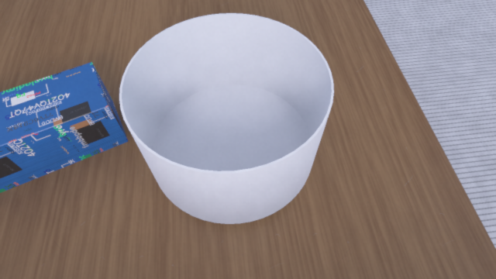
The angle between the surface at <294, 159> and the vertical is 0°.
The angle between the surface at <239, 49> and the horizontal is 90°.
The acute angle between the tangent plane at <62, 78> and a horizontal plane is 0°.
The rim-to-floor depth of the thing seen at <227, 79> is 14 centimetres.
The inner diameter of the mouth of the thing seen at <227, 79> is 24 centimetres.
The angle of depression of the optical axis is 57°.
